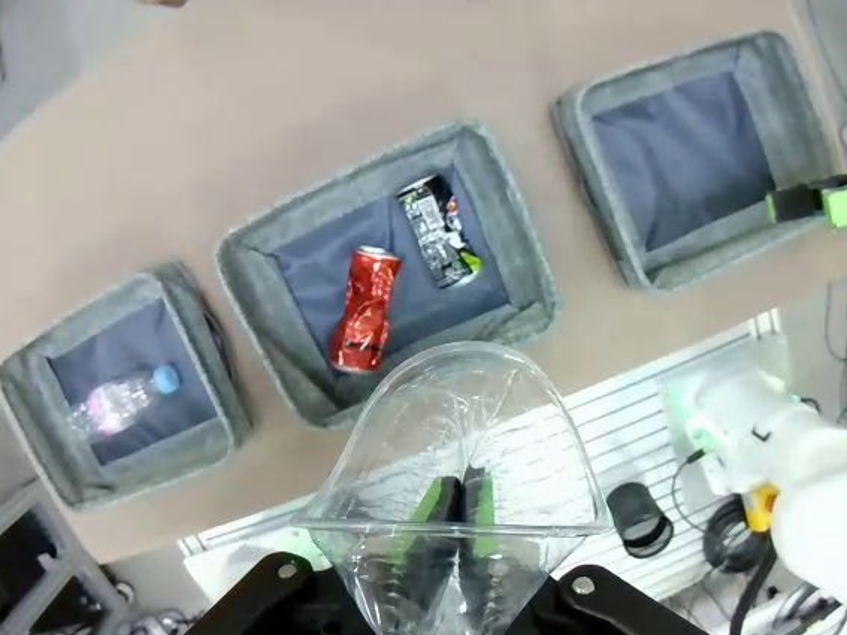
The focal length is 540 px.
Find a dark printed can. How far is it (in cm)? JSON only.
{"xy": [429, 202], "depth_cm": 50.1}
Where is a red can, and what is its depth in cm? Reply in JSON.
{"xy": [360, 336], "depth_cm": 54.2}
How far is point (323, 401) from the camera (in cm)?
56.7
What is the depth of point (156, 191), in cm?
54.2
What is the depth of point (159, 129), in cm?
52.1
